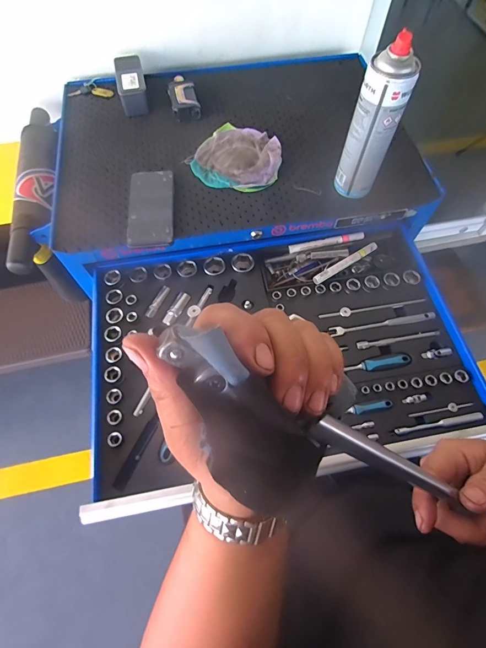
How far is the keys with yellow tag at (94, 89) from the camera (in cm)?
73.1
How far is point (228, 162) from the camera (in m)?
0.61
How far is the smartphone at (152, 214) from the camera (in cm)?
57.5
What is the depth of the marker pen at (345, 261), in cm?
61.8
